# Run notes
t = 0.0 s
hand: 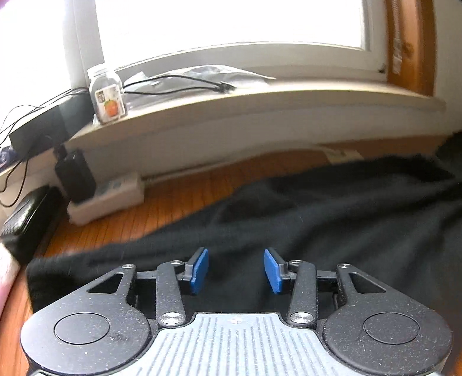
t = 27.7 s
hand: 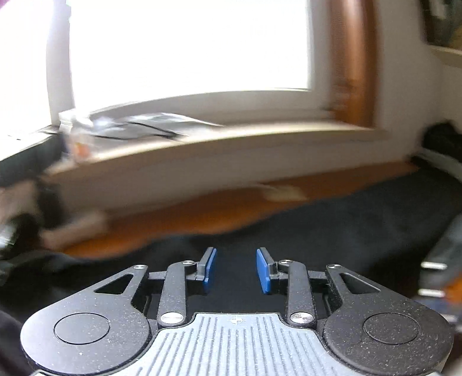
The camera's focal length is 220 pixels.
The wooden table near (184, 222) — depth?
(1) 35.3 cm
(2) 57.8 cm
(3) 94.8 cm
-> 1
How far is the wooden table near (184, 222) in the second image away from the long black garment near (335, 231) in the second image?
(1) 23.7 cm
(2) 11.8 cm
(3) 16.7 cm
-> 1
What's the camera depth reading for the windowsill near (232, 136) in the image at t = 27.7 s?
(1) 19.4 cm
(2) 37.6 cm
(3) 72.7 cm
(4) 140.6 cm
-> 2
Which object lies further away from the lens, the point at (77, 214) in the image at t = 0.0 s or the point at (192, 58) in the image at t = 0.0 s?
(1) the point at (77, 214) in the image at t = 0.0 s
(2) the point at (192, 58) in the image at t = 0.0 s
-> 2
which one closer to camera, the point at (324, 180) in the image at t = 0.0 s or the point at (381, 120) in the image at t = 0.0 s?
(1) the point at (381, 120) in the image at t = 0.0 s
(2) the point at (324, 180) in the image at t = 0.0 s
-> 2
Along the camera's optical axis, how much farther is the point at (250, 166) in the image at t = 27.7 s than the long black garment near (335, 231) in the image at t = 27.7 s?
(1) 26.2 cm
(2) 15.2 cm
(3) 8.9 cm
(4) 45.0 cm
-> 2
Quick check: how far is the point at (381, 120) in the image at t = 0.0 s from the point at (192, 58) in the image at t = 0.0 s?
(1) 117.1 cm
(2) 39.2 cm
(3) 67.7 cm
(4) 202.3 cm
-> 2
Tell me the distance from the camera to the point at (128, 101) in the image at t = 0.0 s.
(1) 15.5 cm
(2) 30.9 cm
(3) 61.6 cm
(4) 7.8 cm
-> 2
